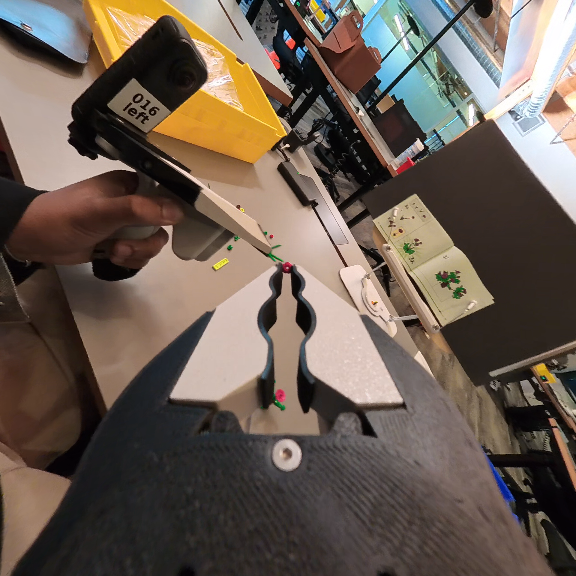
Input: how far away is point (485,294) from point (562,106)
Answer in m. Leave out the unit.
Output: 7.006
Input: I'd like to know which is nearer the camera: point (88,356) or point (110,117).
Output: point (110,117)
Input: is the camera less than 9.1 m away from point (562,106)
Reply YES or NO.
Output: YES
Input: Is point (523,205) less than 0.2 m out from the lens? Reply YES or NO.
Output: NO
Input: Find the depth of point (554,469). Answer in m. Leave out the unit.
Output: 1.730
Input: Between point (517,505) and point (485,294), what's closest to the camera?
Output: point (485,294)
